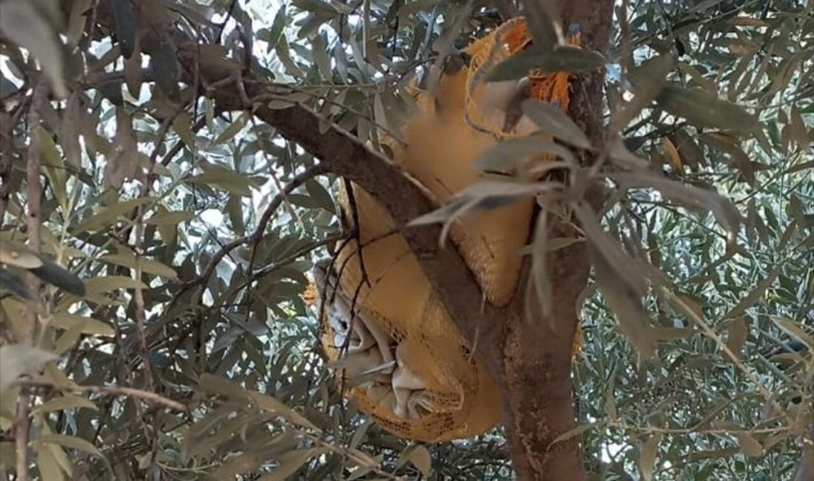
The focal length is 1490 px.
The length of the sunlit leaf located at (706, 109) is about 0.07 meters.
Between the yellow mesh sack located at (402, 277) and the sunlit leaf located at (706, 109), the more distant from the lens is the yellow mesh sack.
